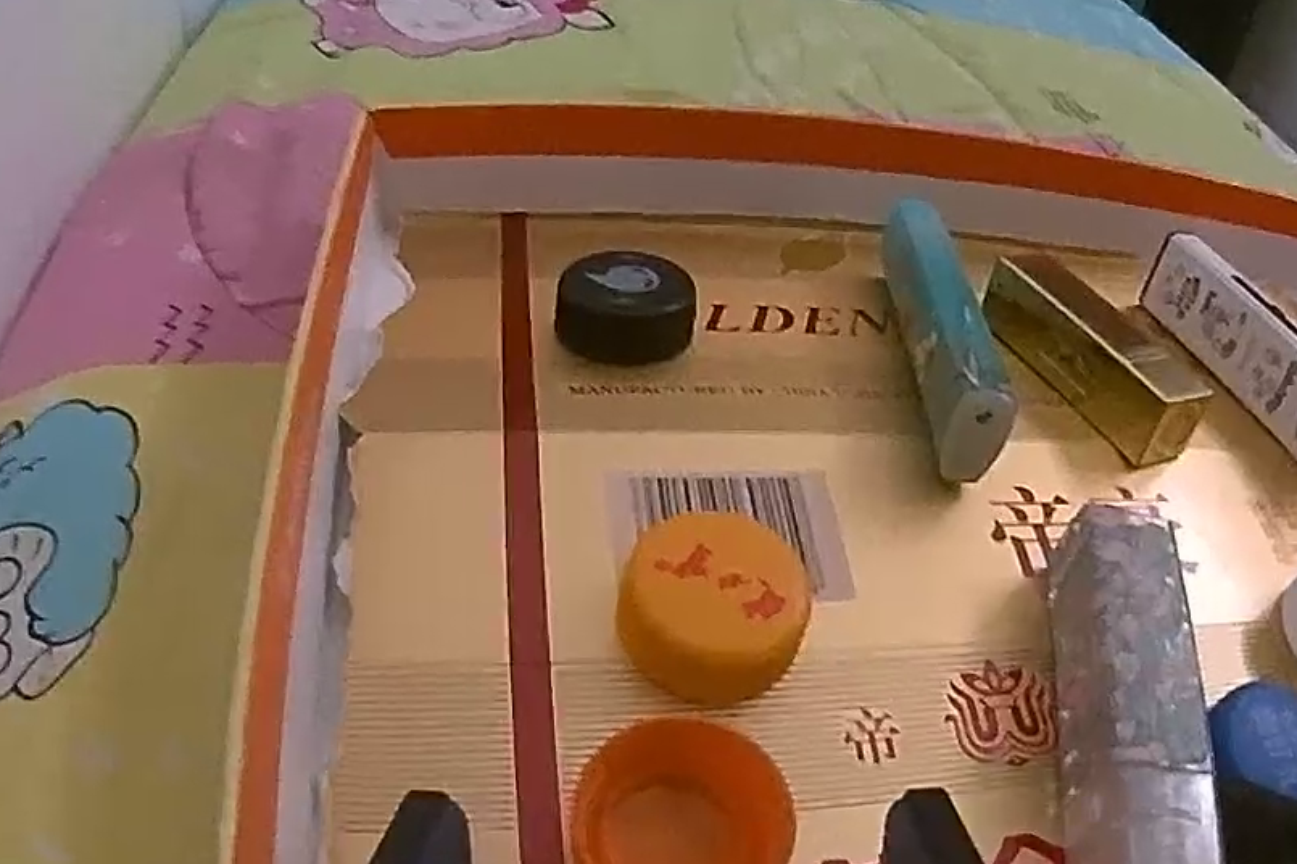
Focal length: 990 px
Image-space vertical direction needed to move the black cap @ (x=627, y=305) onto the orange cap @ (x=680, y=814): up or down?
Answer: Down
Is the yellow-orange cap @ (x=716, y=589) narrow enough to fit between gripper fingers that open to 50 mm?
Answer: Yes
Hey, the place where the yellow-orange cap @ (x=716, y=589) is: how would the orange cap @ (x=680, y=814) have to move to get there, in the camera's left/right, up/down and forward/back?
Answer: Right by 5 mm, up by 32 mm, forward by 10 mm
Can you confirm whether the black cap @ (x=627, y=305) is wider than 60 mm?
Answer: No
